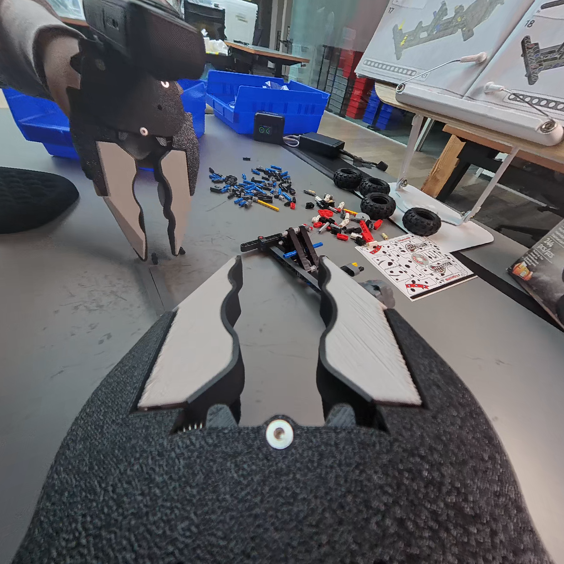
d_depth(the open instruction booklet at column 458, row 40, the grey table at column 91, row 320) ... 112 mm
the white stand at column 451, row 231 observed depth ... 399 mm
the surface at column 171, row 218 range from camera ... 237 mm
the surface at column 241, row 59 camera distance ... 2877 mm
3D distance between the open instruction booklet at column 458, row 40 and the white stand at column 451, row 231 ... 257 mm
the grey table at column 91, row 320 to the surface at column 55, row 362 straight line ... 38 mm
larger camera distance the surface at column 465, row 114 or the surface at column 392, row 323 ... The surface at column 465, row 114
